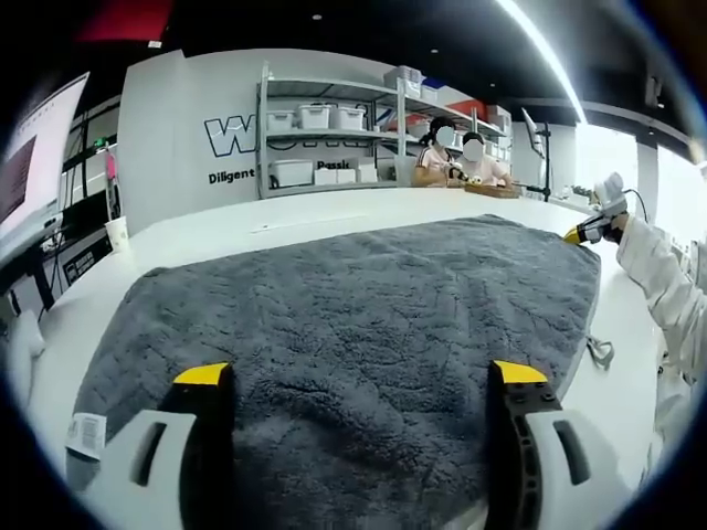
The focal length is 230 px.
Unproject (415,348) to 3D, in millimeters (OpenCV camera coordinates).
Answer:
(34, 49, 129)

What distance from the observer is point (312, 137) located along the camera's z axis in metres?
2.412

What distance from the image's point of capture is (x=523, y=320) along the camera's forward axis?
5.59 inches

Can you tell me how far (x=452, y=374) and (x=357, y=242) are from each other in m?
0.231

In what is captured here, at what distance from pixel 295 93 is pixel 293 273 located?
2708 mm

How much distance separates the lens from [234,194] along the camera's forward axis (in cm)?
227.2

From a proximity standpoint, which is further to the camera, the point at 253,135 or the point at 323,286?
the point at 253,135

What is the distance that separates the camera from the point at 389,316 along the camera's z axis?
0.527 feet

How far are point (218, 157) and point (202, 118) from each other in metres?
0.530

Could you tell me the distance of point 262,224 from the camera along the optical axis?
0.458 meters

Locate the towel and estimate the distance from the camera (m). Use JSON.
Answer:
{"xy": [354, 320], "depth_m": 0.156}

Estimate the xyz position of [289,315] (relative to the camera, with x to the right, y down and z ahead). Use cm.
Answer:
(-4.9, 3.6, 16.1)

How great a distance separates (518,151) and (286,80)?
205.45 inches

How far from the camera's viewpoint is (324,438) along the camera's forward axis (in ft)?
0.249

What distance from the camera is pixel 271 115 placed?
1.787 meters

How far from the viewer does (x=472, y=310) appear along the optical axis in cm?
16.2

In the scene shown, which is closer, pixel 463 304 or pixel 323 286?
pixel 463 304

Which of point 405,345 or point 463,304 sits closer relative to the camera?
point 405,345

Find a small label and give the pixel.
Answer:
[84, 435]
